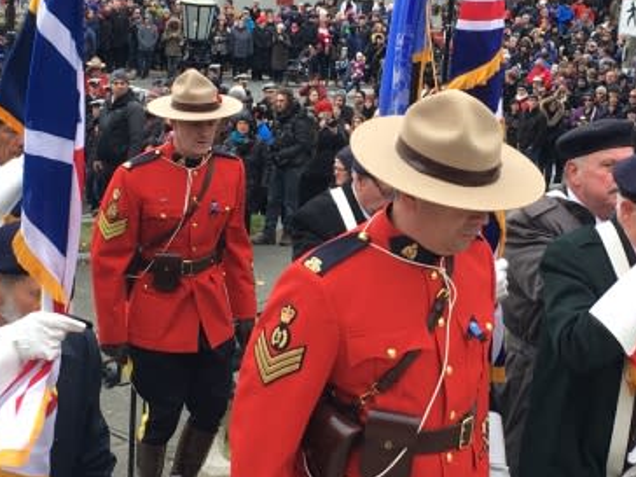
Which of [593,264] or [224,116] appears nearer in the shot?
[593,264]

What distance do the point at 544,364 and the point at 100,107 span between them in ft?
42.4

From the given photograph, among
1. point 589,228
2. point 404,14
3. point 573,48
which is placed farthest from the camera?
point 573,48

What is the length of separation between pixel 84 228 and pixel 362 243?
1180 cm

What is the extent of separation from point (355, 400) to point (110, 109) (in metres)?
11.2

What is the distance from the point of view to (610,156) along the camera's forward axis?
4.57 metres

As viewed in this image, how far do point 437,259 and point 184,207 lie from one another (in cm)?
271

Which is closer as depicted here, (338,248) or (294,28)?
(338,248)

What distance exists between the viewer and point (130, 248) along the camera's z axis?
6.27 metres

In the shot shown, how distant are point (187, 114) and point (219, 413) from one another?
4.54ft

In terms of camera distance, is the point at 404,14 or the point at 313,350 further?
the point at 404,14

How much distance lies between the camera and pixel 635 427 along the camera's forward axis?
4.08 meters

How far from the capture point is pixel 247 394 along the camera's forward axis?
3.61 m

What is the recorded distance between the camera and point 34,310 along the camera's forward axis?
376cm

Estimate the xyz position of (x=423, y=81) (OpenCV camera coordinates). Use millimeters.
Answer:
(428, -637, 5554)

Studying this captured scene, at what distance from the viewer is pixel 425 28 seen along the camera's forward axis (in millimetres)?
5488

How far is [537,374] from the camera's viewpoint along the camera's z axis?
164 inches

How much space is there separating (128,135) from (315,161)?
225 centimetres

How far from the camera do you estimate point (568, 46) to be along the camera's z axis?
1241 inches

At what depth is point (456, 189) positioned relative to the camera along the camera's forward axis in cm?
349

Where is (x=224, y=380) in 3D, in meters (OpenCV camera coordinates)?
(-0.43, 0.65, 6.40)

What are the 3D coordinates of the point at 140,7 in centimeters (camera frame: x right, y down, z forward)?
(-418, -544, 3261)

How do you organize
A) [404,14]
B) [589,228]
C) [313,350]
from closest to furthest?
[313,350] → [589,228] → [404,14]
